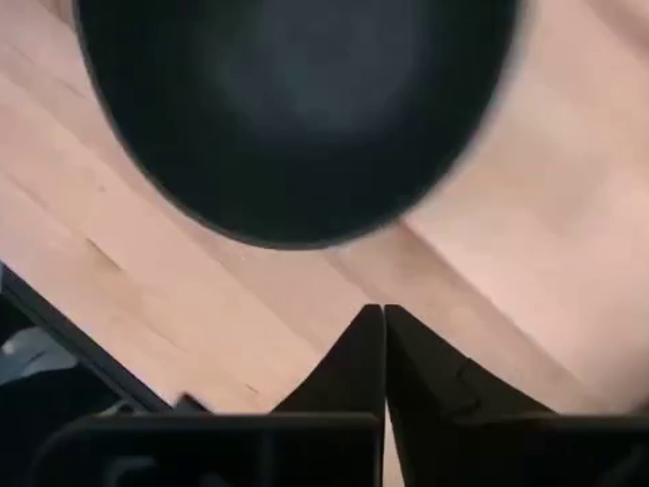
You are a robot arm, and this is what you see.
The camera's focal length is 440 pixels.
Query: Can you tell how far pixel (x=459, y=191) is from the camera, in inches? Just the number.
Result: 8.4
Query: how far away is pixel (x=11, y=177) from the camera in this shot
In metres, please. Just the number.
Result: 0.267
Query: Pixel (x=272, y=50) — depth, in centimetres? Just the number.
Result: 21.8
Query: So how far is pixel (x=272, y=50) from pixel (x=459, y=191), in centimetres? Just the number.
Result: 11.6
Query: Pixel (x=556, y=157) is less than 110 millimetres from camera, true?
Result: no
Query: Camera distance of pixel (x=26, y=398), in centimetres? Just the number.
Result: 30.6
